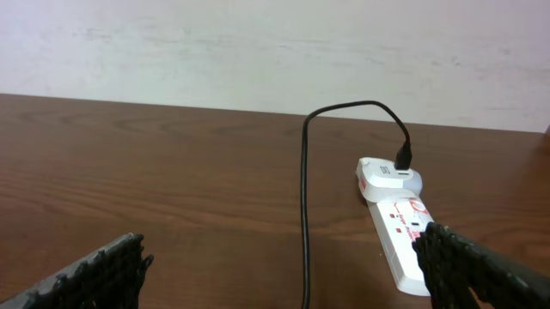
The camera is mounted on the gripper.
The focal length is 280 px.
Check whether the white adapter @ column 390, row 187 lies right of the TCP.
yes

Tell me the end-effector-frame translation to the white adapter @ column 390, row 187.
right by 136 millimeters, down by 100 millimeters, forward by 208 millimeters

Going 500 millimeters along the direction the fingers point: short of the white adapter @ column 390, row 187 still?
no

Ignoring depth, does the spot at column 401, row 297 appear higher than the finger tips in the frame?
no

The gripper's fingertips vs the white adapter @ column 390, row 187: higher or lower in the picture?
lower

